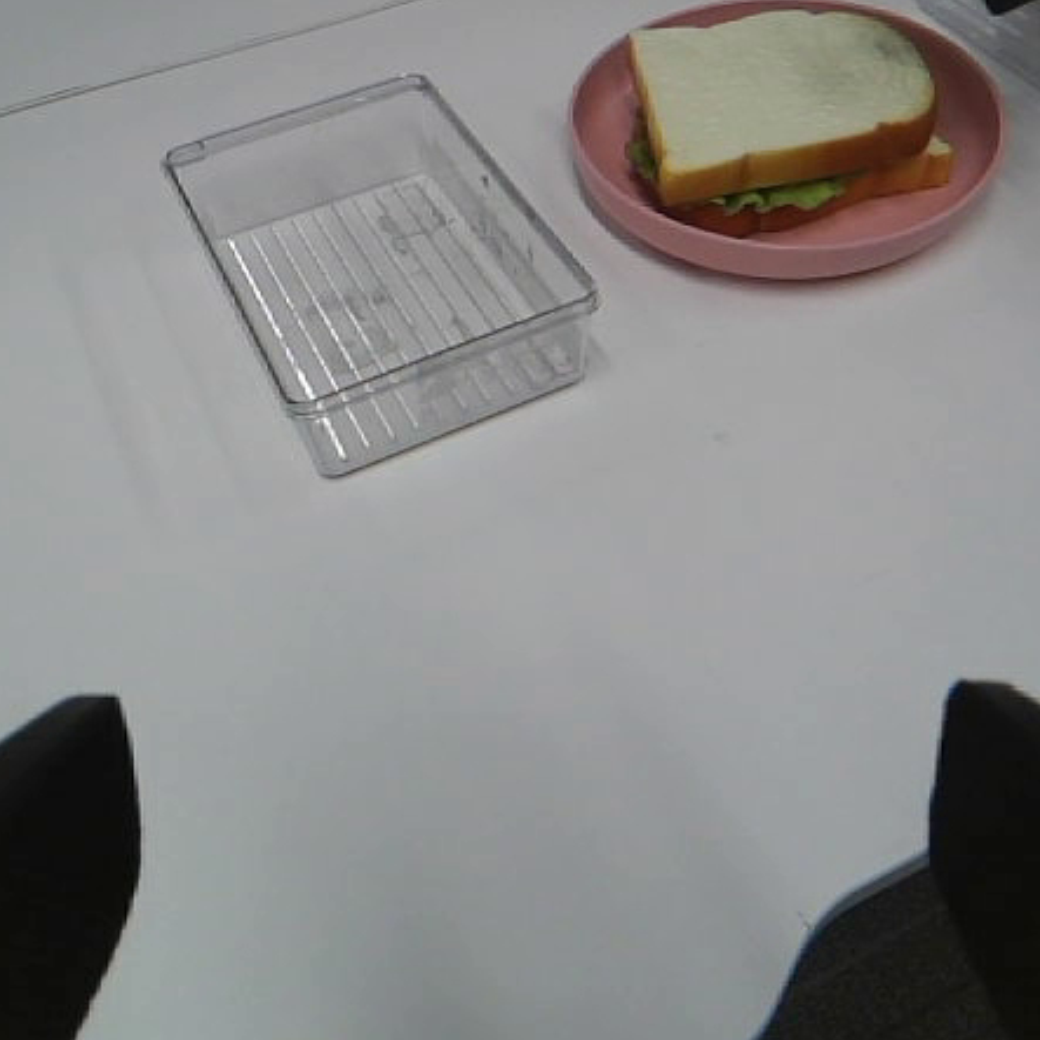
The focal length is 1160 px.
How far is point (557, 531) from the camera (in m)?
0.446
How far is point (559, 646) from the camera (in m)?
0.412
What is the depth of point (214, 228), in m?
0.565
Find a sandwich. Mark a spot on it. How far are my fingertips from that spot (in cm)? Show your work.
Where the fingertips would meet: at (530, 770), depth ≈ 12.1 cm
Sandwich: at (782, 95), depth ≈ 53.4 cm
Ahead = object depth - fingertip depth = 53.4 - 12.1 = 41.3 cm
Right of the fingertips ≈ 11.6 cm
Down from the fingertips ≈ -20.2 cm
Total distance = √(ahead² + right² + down²) = √(41.3² + 11.6² + (-20.2)²) = 47.4 cm
